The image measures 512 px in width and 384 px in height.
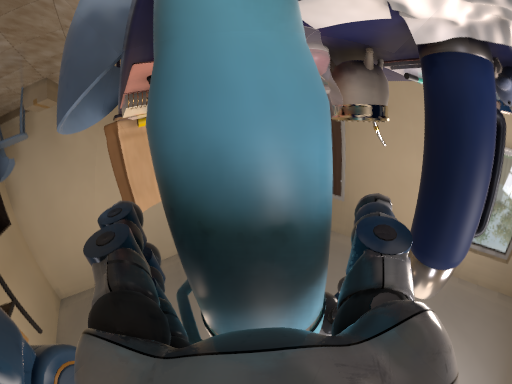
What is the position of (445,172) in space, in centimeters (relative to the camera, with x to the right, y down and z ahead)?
(18.5, -1.9, 13.9)

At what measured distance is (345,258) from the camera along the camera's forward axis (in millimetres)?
2375

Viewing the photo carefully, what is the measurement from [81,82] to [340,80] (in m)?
0.374

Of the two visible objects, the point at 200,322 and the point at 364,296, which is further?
the point at 200,322

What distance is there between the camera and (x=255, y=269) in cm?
6.4

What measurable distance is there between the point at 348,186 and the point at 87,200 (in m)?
3.394

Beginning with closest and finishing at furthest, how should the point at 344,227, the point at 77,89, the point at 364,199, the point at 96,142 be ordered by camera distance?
the point at 364,199, the point at 77,89, the point at 96,142, the point at 344,227

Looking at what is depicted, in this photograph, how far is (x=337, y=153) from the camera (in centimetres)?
257.3

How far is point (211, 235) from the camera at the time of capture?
0.060 meters

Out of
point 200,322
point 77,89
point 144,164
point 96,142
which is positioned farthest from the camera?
point 96,142

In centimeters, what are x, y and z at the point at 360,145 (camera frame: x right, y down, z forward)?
(128.7, -57.2, 226.1)

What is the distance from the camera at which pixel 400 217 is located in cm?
206.1

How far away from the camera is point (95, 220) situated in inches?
80.16

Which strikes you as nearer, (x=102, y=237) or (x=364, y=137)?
(x=102, y=237)

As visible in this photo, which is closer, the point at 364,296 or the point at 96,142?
the point at 364,296

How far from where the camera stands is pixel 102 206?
6.808ft

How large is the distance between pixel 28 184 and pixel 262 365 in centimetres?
303.6

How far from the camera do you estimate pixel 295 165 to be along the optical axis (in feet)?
0.184

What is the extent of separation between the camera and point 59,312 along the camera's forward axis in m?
1.498

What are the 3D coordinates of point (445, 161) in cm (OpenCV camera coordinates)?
(18.3, -2.9, 13.7)

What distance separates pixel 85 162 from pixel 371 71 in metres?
2.735

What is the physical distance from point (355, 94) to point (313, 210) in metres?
0.228

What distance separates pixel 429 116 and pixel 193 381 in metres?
0.251
